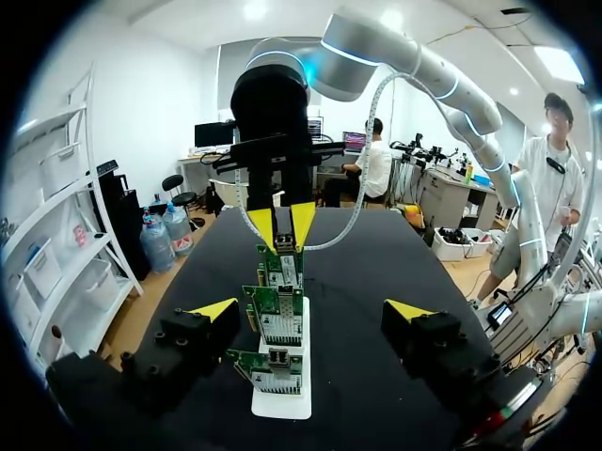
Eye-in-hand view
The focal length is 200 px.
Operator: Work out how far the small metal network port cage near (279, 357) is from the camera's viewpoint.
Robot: ~0.13 metres
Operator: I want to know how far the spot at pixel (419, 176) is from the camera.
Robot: ~1.97 metres
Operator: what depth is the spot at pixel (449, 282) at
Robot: ~0.39 metres
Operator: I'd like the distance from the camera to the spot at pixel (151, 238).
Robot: ~1.21 metres
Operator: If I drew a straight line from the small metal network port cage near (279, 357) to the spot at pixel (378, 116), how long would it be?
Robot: ~3.17 metres
